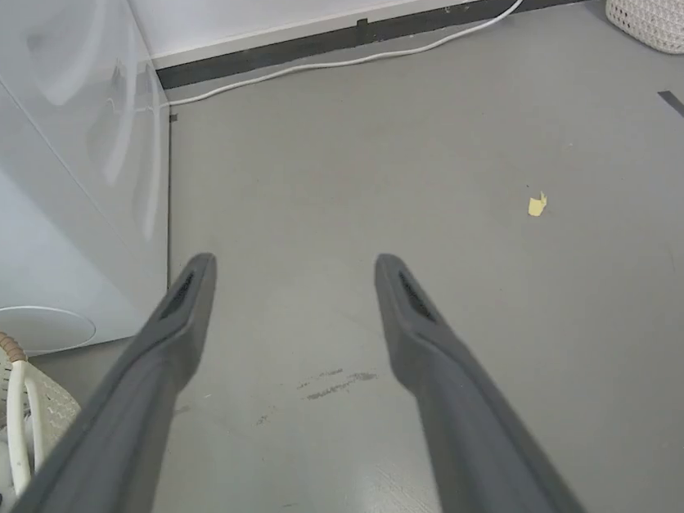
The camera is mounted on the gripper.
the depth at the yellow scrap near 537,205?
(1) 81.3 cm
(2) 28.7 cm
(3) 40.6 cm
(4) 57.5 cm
(4)

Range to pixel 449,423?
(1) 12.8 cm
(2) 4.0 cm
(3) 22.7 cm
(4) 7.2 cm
(4)

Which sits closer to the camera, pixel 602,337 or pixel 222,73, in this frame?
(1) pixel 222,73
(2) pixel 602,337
(2)

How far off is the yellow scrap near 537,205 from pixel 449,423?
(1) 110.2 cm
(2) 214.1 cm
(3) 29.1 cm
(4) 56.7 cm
(4)

